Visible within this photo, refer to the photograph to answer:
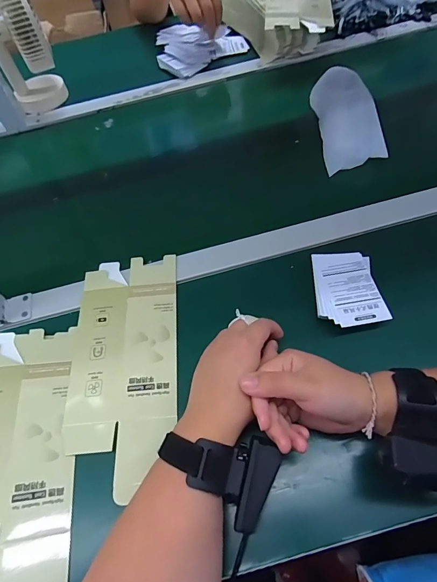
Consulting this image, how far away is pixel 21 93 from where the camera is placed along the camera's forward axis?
706 millimetres

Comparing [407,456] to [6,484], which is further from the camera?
[6,484]

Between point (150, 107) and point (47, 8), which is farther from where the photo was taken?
point (47, 8)

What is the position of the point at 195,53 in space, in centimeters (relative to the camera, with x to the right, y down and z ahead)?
(-4.8, -49.1, 73.6)

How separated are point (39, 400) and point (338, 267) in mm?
361

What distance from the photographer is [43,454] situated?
351 millimetres

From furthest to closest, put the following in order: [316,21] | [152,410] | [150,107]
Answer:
[150,107], [316,21], [152,410]

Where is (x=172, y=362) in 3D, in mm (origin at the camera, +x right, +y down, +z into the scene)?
(-51, 79, 395)

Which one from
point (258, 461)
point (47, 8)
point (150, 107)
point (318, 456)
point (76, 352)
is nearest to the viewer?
point (258, 461)

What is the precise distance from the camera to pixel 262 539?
0.309m

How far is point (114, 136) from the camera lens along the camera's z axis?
104.0 cm

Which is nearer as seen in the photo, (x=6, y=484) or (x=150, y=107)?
(x=6, y=484)

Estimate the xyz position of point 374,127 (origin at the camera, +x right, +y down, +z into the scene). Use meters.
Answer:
(0.220, -0.230, 0.501)

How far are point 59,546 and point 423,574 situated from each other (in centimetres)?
28.9

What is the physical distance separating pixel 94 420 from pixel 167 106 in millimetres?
938

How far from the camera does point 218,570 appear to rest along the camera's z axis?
0.895 feet

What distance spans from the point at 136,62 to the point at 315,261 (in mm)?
650

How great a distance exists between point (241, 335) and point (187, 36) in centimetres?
74.8

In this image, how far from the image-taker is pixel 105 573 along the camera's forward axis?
25.2 cm

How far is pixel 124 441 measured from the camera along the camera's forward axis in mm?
352

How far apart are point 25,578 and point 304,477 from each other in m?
0.252

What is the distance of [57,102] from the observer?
2.327ft

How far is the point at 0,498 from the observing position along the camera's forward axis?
1.070 ft
